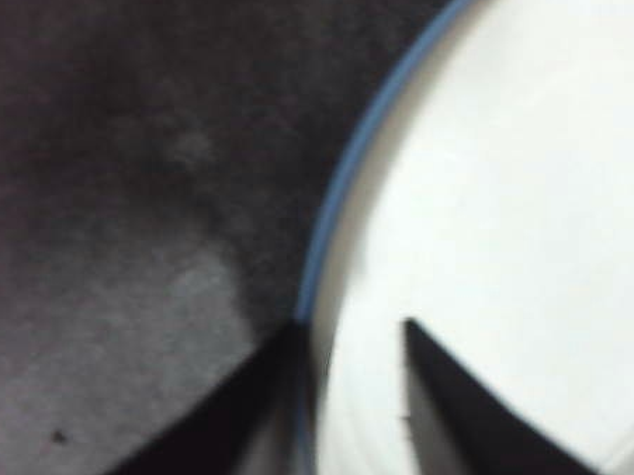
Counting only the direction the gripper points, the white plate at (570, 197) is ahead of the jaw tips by 57 mm.
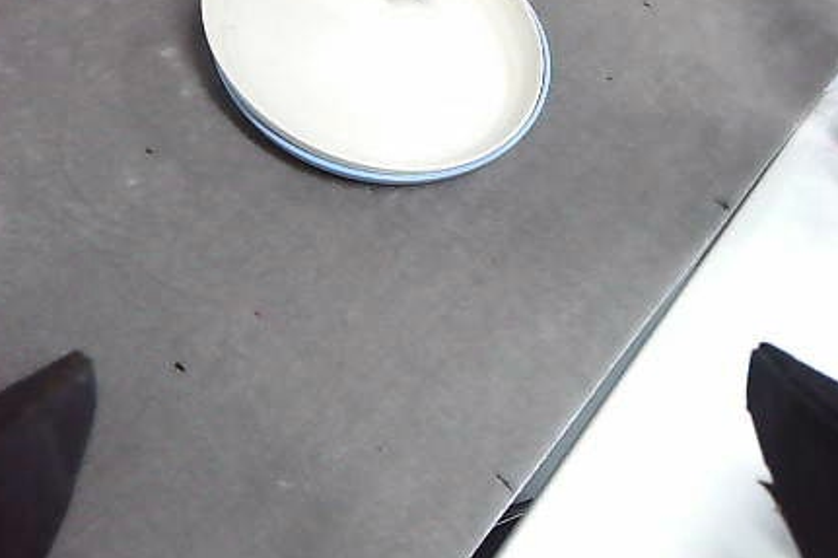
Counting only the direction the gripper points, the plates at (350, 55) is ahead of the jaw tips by 406 mm.
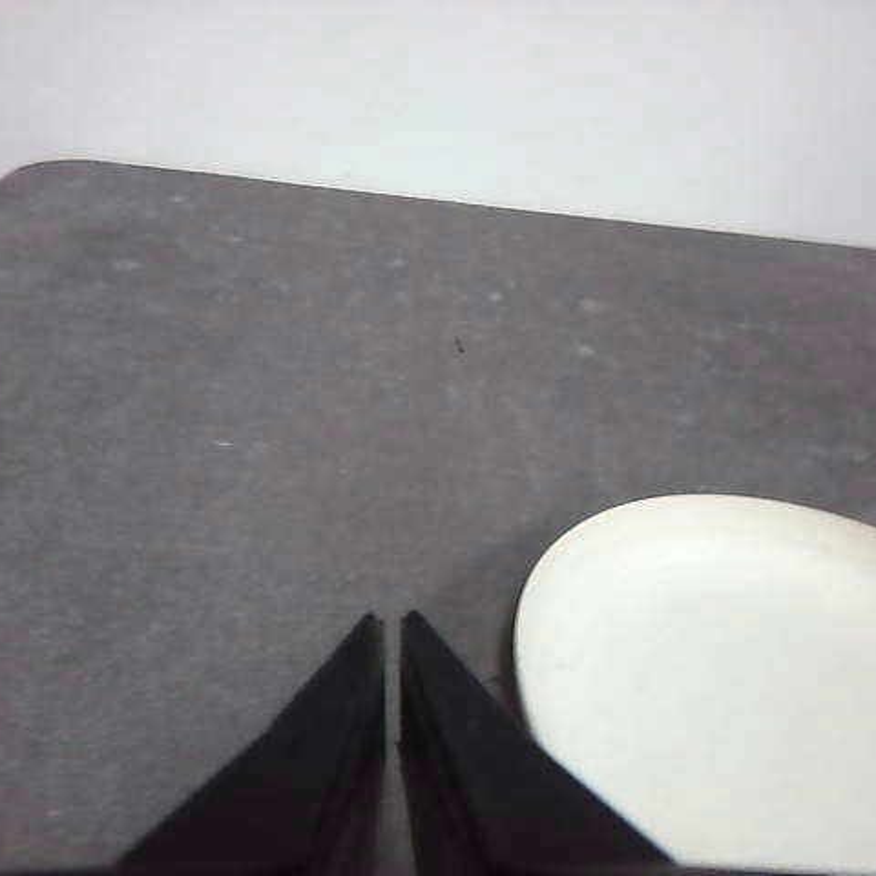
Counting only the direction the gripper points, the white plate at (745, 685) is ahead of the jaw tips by 135 mm.
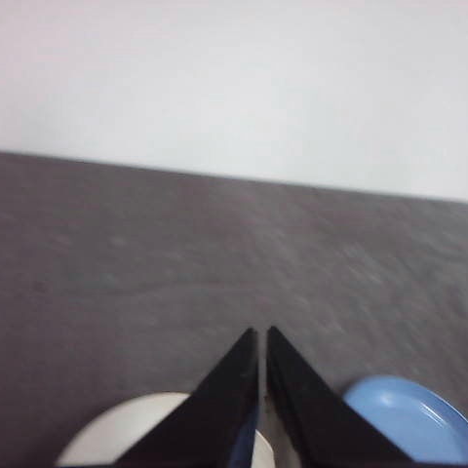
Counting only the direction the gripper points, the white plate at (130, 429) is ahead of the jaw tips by 210 mm.
